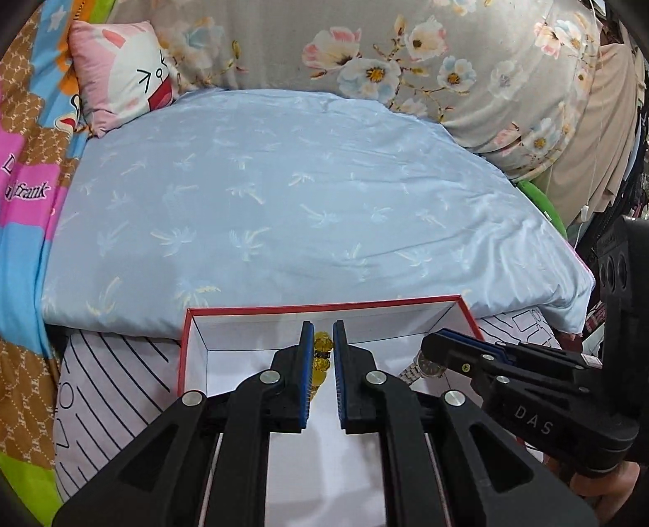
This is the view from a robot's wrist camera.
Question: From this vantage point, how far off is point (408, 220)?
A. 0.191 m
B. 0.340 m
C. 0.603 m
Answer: B.

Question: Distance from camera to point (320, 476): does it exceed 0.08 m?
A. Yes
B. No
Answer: A.

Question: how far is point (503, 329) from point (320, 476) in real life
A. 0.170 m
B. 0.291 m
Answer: B.

